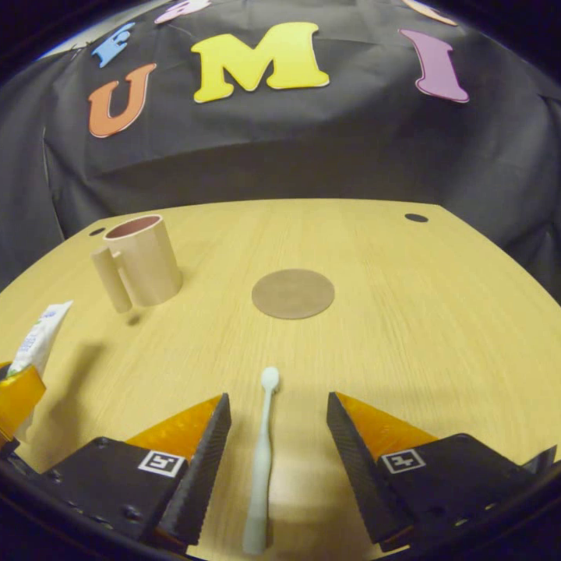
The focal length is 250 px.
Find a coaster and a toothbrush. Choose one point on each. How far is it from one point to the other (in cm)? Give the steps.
Coaster: at (293, 294), depth ~ 28.0 cm
Toothbrush: at (264, 443), depth ~ 13.4 cm
Offset in the image plane ~ 11.0 cm
Depth offset = 28.0 - 13.4 = 14.6 cm
Distance = sqrt(offset in the image plane**2 + depth offset**2) = sqrt(11.0**2 + 14.6**2) = 18.3 cm
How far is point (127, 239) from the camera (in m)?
0.216
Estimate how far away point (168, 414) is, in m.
0.158
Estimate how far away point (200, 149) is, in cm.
57.1
